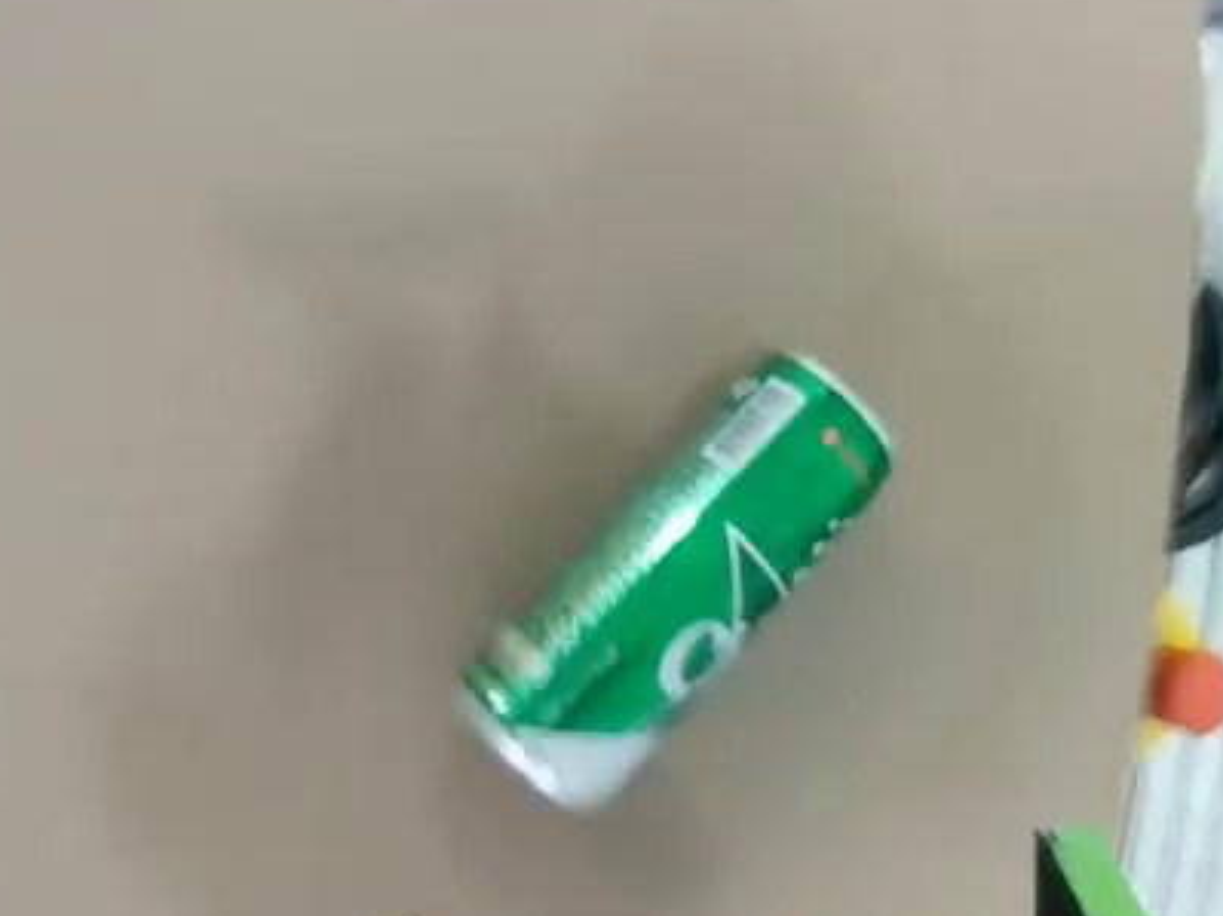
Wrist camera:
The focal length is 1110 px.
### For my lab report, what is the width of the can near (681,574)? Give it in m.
0.048

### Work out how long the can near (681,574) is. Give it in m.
0.135

